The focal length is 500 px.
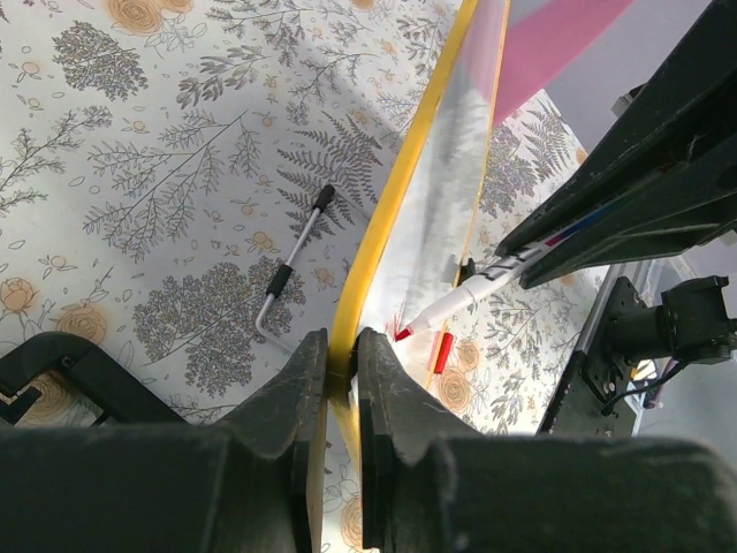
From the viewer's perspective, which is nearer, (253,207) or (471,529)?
(471,529)

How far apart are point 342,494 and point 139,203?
0.835ft

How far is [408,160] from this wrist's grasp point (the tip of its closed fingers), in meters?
0.060

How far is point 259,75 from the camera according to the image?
1.421 ft

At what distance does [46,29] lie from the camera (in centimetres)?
33.5

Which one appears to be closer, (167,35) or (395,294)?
(395,294)

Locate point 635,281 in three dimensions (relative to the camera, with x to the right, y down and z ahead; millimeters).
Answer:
(386, 8, 723)

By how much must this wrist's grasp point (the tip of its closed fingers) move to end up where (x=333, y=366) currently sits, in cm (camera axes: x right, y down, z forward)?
(-0.2, -0.1, -4.2)

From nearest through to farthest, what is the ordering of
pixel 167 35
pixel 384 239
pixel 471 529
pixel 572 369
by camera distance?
1. pixel 471 529
2. pixel 384 239
3. pixel 167 35
4. pixel 572 369

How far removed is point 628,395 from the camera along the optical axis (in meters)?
0.596

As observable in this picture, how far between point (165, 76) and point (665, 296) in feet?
1.859

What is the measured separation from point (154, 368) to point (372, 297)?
226mm

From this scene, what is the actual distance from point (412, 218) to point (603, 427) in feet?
1.643

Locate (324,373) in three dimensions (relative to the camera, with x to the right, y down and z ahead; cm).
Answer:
(-0.9, 2.0, 10.2)

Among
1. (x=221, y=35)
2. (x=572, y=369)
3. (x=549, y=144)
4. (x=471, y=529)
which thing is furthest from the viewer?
(x=549, y=144)

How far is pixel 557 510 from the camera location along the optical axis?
0.031 metres

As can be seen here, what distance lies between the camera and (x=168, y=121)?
369 mm

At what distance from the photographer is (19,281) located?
28.2cm

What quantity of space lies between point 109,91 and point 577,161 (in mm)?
624

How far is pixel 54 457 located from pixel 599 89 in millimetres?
880

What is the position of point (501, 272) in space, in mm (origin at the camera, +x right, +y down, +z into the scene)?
(53, -2, 201)

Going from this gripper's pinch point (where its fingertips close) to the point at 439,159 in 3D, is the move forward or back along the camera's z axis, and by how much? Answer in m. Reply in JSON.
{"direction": "forward", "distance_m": 0.071}

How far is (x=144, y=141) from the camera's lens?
35.2 cm

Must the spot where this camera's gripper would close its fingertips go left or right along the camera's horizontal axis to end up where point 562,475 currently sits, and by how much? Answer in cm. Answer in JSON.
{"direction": "right", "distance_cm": 1.9}

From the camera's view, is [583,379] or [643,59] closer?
[583,379]

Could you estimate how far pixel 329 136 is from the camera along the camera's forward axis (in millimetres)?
461

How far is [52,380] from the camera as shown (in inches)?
10.79
